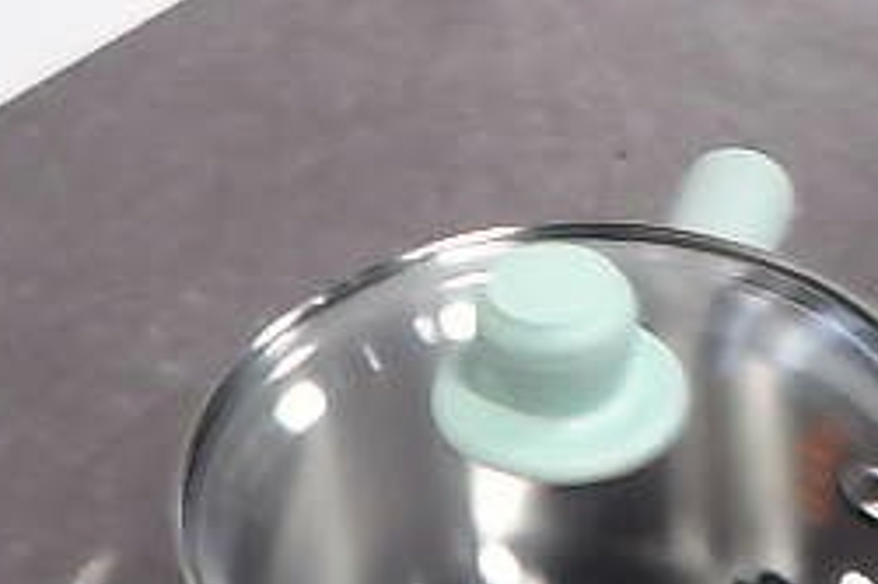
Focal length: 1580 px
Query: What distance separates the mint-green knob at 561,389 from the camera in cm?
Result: 29.8
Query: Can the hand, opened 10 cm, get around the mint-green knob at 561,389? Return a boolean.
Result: true
